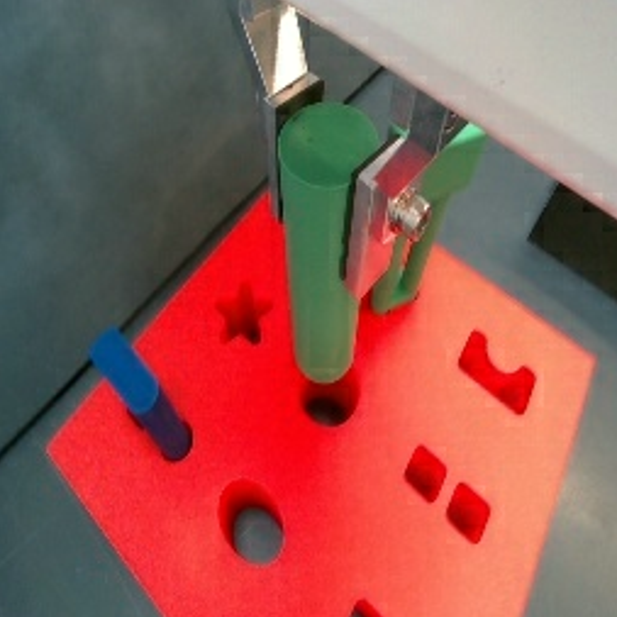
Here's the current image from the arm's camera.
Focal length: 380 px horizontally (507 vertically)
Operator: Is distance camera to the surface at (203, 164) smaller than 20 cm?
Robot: No
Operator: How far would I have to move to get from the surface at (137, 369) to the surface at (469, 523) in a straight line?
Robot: About 18.4 cm
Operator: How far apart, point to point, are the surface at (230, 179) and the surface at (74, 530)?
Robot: About 22.9 cm
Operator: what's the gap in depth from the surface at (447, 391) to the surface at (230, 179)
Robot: About 11.2 cm
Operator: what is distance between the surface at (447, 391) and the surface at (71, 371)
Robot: About 25.5 cm
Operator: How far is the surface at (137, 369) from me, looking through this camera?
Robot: About 16.9 cm
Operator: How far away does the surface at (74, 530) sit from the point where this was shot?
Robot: About 23.2 cm
